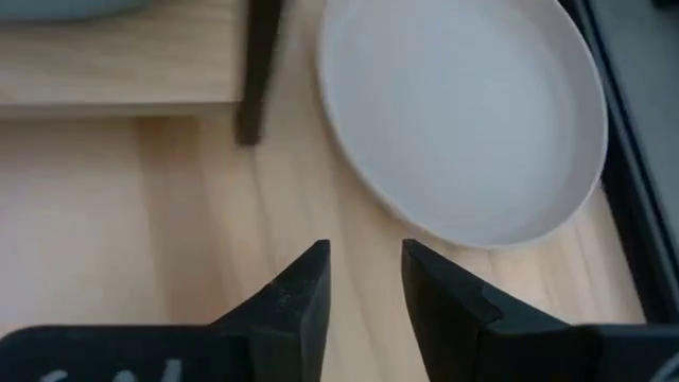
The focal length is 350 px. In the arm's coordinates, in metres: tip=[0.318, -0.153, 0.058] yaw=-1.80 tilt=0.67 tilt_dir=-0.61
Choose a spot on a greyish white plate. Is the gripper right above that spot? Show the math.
Greyish white plate: at (464, 118)
Spot straight below the gripper: (323, 262)
Gap right in the picture ≈ 0.088 m
Gap up in the picture ≈ 0.088 m
Picture right, in the arm's axes = (cos(yaw), sin(yaw)) = (cos(-1.80), sin(-1.80)) = (-0.227, -0.974)
Picture up, in the arm's axes = (-sin(yaw), cos(yaw)) = (0.974, -0.227)
Move = gap right × picture right + gap up × picture up = 0.088 × (-0.227, -0.974) + 0.088 × (0.974, -0.227) = (0.066, -0.106) m
Goal = tip + move = (0.318, -0.153) + (0.066, -0.106) = (0.384, -0.259) m
Distance to move = √(0.066² + (-0.106)²) = 0.125 m
Lined up (within 0.02 m)? 0.125 ≥ 0.02, so no
